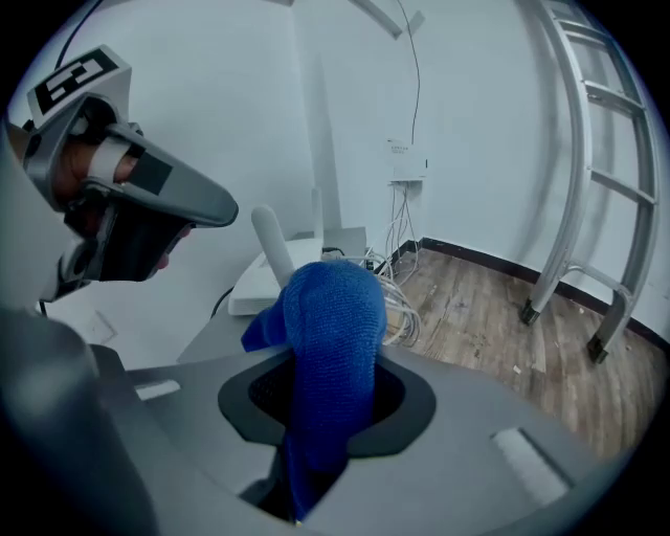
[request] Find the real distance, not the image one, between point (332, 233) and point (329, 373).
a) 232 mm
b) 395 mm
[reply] b
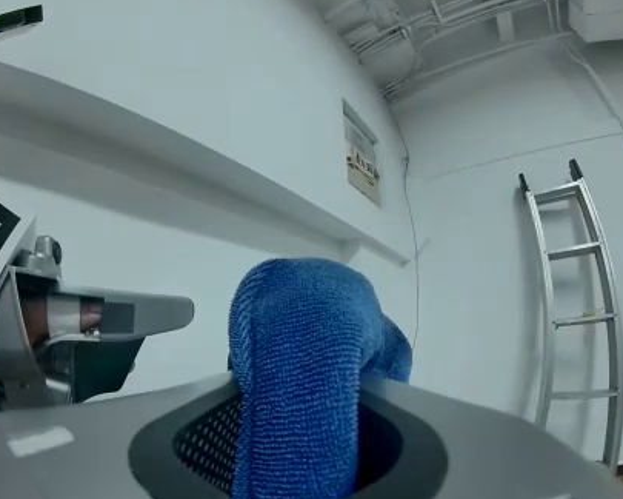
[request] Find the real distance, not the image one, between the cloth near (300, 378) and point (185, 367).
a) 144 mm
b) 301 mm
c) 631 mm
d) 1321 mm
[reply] c
